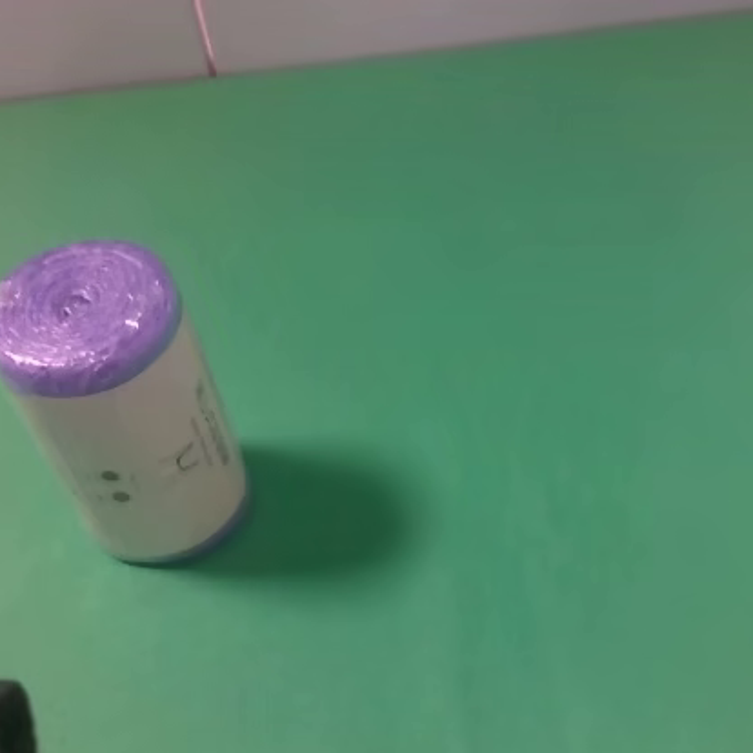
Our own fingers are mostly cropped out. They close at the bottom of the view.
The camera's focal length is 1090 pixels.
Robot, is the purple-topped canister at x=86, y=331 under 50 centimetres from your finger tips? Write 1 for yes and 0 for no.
1

